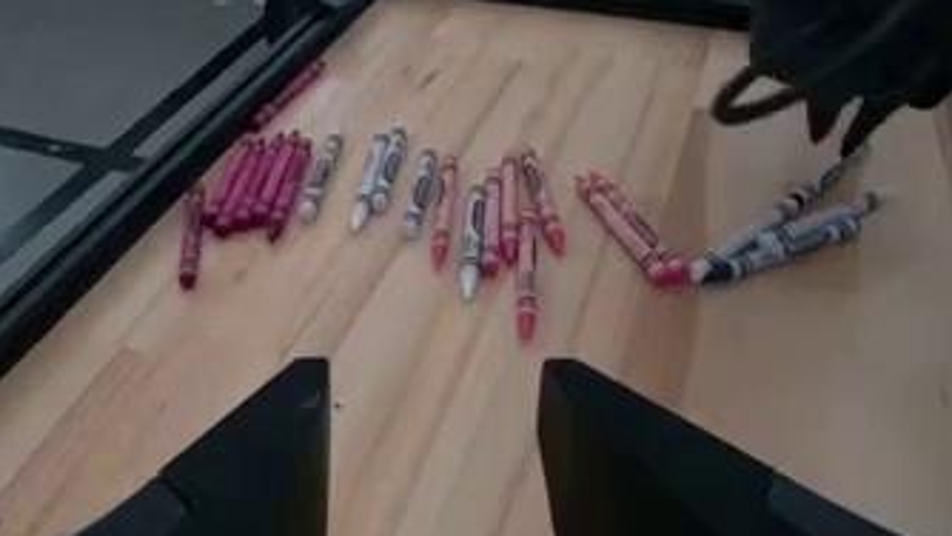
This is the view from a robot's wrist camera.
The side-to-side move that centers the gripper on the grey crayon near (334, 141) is 3.1cm left.
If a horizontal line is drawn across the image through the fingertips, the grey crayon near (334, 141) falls above it.
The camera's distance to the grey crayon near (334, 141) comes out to 54.4cm.
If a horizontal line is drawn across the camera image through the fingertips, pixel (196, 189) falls above it.
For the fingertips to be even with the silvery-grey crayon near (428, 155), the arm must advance 41.3cm.
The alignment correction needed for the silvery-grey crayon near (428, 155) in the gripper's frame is 2.3cm right and 7.5cm down.
